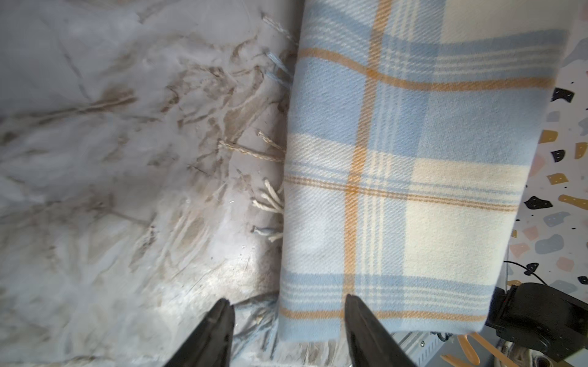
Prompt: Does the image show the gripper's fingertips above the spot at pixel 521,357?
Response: yes

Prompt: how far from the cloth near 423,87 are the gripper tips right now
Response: 7.1 in

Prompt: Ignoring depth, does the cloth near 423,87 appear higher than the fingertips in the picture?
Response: yes

